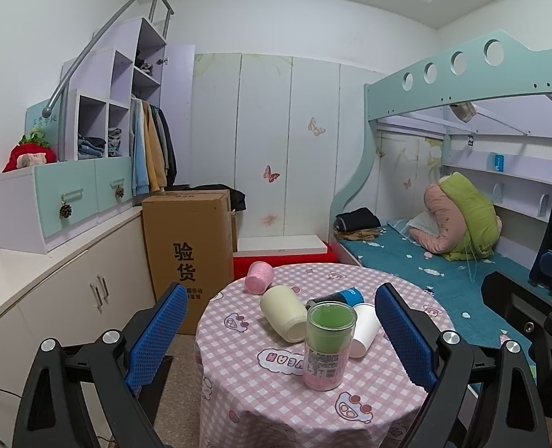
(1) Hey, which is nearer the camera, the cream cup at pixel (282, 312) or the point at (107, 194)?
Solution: the cream cup at pixel (282, 312)
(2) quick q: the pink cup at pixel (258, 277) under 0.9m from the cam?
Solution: yep
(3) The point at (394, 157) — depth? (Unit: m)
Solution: approximately 1.900m
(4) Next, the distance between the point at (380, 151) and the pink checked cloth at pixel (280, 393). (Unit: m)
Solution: approximately 1.966m
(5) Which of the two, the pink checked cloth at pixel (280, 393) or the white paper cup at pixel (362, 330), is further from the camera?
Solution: the white paper cup
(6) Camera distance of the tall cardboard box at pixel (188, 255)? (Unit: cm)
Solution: approximately 121.4cm
